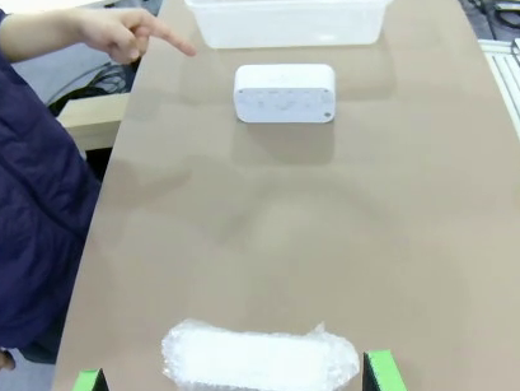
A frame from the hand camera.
### How long is the smooth white unwrapped clock in actual size? In meters, please. Leave out the unit.
0.134

